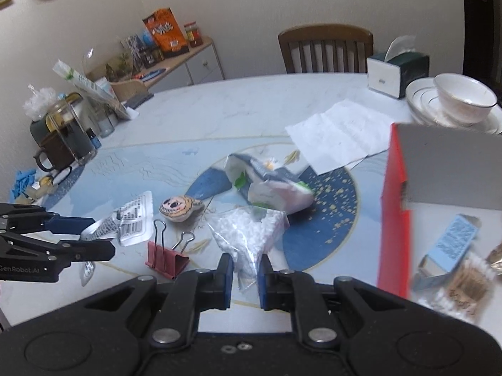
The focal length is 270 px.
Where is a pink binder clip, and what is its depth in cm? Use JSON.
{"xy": [166, 257], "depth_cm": 29.4}
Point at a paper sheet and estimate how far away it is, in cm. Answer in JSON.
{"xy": [340, 133], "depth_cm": 40.7}
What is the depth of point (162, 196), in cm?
41.1
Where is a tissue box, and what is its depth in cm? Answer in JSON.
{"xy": [397, 69], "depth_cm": 40.8}
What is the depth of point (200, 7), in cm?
108.5
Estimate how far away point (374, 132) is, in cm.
39.1
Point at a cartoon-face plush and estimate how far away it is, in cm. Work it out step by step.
Location: (178, 207)
Opposite edges: (164, 217), (194, 198)
Span in pixels = sqrt((194 - 164)^2 + (217 - 198)^2) = 36 px
True span ≈ 4.8 cm
Depth = focal length * true span / span in pixels = 270 * 4.8 / 36 = 36.0 cm
